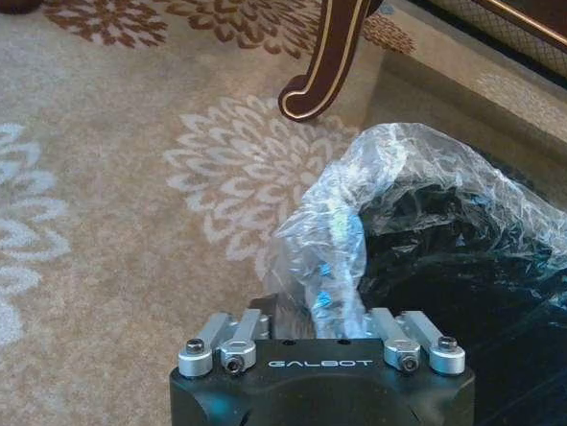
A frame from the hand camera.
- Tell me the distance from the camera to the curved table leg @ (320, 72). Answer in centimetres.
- 66.7 centimetres
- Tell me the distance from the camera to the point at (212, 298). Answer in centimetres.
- 44.6 centimetres
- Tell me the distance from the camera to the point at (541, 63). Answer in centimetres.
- 164.3 centimetres
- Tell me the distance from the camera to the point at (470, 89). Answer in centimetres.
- 121.5 centimetres
